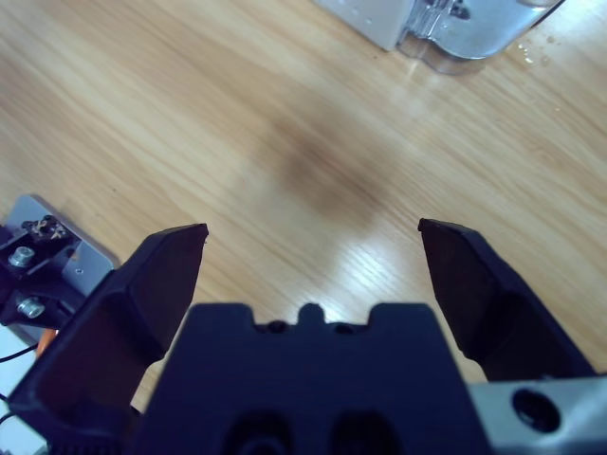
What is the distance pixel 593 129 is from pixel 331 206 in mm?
212

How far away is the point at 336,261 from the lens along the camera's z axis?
0.23 metres

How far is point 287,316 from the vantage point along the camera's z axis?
242 mm

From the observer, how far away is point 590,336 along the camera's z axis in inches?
8.85

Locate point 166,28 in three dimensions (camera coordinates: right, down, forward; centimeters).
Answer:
(-11.9, -17.4, 22.7)

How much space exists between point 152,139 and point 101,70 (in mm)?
74

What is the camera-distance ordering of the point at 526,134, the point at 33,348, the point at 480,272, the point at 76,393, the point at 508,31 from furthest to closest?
the point at 33,348
the point at 526,134
the point at 508,31
the point at 480,272
the point at 76,393

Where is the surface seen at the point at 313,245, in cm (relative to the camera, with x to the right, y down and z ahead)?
(0.2, 0.4, 23.5)

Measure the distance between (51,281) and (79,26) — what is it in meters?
0.22

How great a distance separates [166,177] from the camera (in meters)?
0.24

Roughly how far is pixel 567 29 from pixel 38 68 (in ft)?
1.45

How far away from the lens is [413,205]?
0.23m

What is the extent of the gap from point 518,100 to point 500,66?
29 mm

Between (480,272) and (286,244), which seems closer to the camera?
(480,272)

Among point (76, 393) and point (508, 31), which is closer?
point (76, 393)

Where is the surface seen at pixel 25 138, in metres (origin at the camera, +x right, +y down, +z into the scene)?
(-0.258, -0.091, 0.245)

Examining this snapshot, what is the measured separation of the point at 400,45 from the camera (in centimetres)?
21.0

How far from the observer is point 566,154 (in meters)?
0.21

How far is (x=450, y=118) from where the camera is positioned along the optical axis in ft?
0.72

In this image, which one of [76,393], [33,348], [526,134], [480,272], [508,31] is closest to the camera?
[76,393]

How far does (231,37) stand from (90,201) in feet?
0.60

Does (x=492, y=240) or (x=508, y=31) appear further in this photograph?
(x=492, y=240)

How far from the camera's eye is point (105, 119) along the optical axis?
0.24 metres
